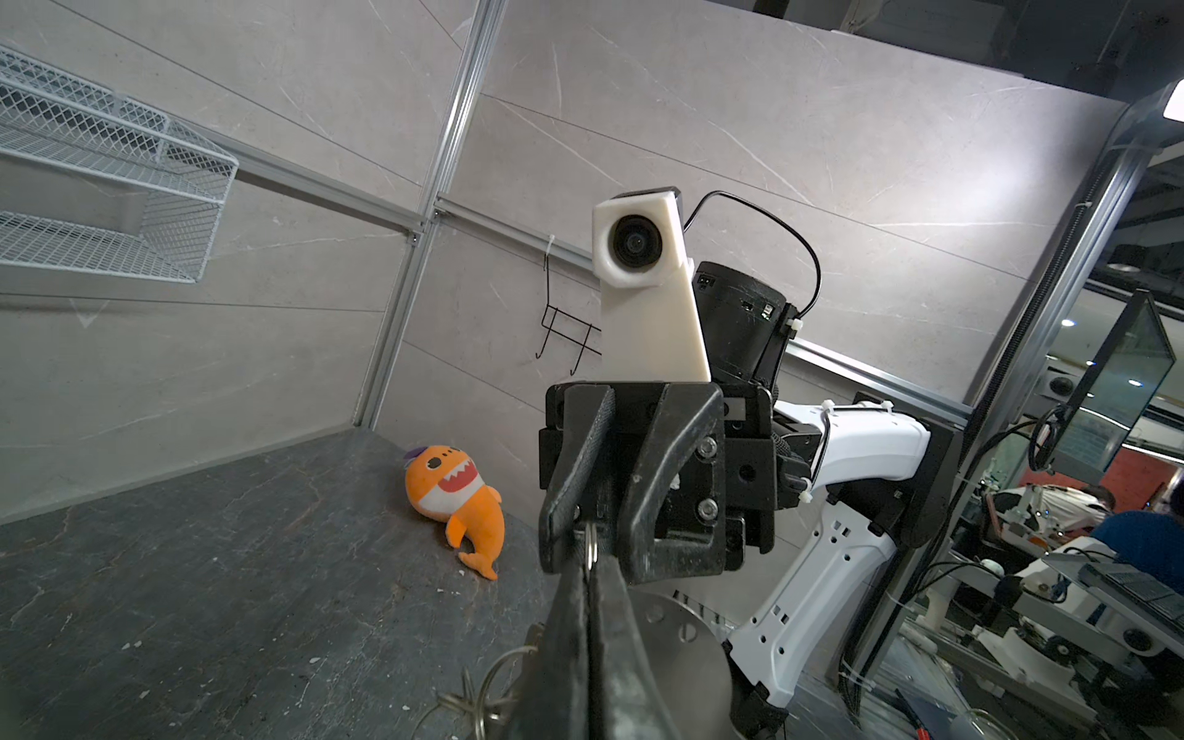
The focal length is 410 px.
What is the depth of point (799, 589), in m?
0.428
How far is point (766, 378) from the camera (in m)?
0.256
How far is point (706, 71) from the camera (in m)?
0.724
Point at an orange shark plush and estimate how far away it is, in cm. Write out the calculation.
Position in the image: (450, 494)
Edge pixels: (413, 450), (501, 549)
Size in pixels = √((501 - 413)² + (549 - 450)²) = 132 px
True size ≈ 21.4 cm
Depth = focal length · true size / size in pixels = 410 · 21.4 / 132 = 66.5 cm
